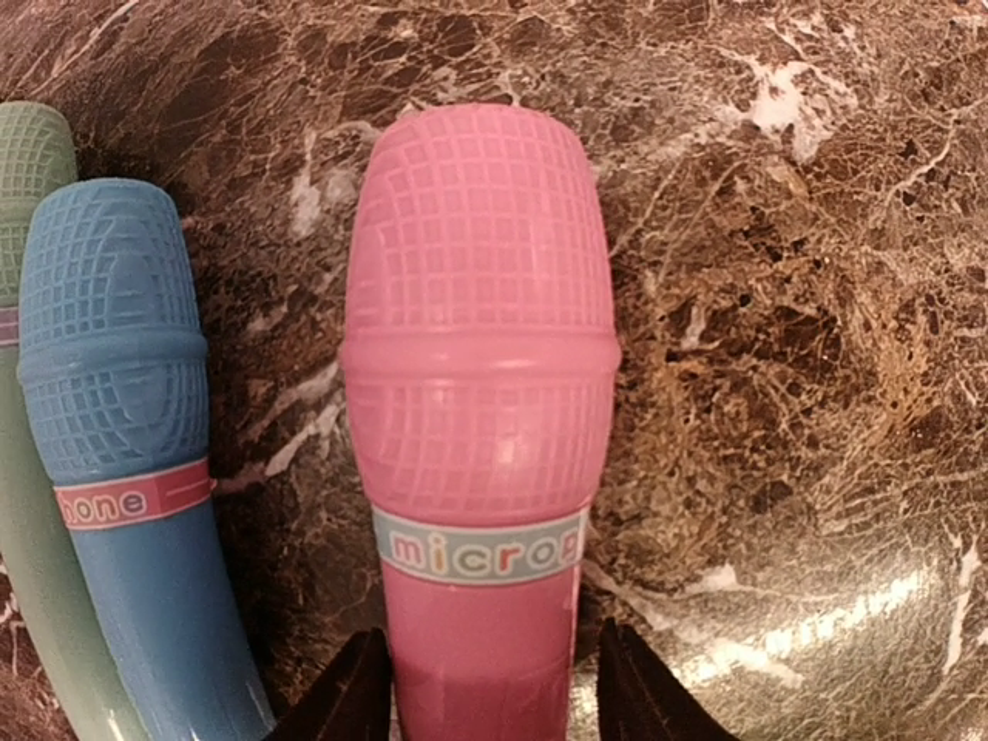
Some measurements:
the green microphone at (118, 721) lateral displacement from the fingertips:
left by 96 mm
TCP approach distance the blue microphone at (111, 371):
13 mm
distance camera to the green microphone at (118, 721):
93 mm
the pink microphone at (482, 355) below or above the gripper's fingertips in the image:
above
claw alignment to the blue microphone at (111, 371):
left by 72 mm, up by 53 mm
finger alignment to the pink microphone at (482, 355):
left by 2 mm, up by 62 mm
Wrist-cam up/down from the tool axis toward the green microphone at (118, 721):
down
